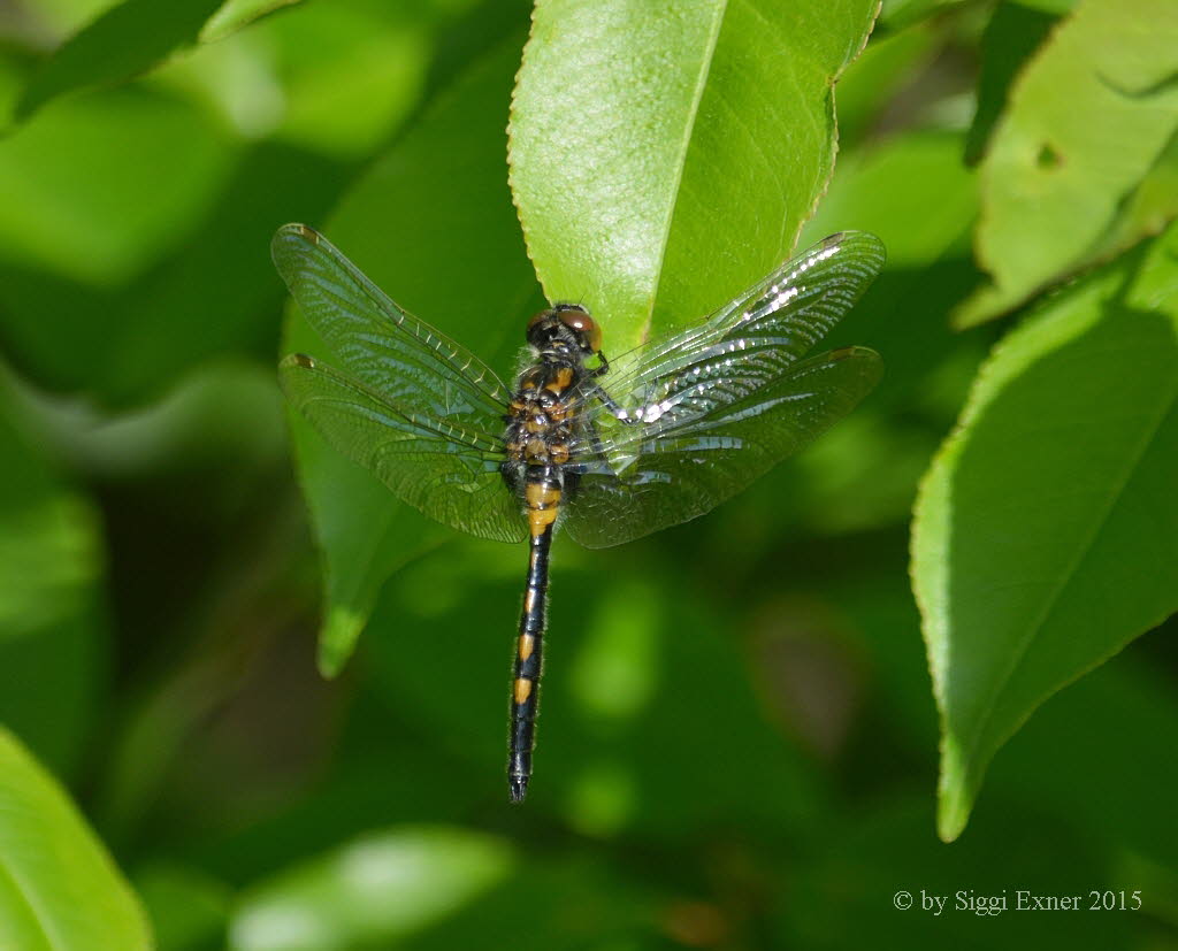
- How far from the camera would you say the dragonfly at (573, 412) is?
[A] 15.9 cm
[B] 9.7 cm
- A
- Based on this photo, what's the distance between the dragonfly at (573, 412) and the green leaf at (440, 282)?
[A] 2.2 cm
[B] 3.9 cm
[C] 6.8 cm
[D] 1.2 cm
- A
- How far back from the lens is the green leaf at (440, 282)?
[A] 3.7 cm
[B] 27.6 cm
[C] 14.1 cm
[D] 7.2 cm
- C
